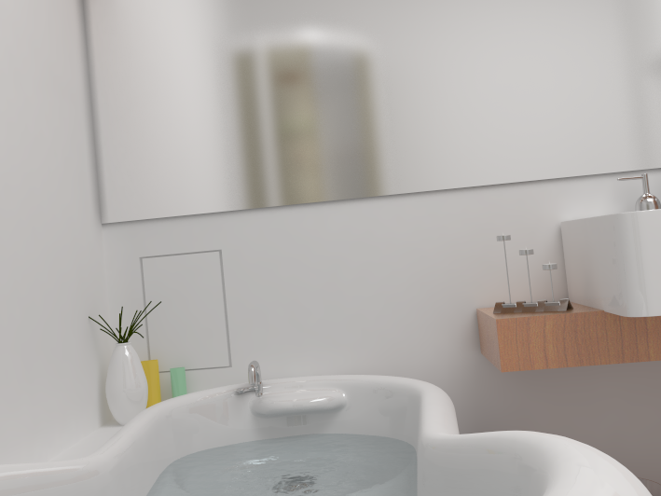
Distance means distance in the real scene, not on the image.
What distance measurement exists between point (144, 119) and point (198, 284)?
50 cm

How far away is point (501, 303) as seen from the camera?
6.96 feet

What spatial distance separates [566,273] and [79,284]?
4.27ft

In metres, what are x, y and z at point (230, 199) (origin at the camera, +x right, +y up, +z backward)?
(-0.28, 0.14, -2.33)

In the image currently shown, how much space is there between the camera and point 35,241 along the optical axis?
187 centimetres

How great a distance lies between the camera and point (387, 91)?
231 centimetres

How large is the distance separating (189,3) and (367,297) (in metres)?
0.99

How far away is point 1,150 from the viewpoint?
1725 mm

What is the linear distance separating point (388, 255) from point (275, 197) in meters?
0.36

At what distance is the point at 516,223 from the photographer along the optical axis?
231 centimetres

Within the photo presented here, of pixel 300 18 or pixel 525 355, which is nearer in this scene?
pixel 525 355

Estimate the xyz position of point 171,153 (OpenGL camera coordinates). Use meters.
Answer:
(-0.46, 0.27, -2.34)

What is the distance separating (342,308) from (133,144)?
0.76 metres

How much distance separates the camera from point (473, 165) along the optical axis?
2302 mm

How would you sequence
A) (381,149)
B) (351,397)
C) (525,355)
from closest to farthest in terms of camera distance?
1. (525,355)
2. (351,397)
3. (381,149)

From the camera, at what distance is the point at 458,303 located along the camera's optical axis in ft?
7.59

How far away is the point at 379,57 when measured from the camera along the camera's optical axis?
7.60ft

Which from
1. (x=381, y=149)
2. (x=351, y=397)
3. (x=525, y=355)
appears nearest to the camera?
(x=525, y=355)

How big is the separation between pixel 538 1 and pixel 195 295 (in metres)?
1.26

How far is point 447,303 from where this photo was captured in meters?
2.31

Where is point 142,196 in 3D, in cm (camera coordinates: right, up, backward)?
(-54, 15, -235)

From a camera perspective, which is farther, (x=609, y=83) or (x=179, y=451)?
(x=609, y=83)
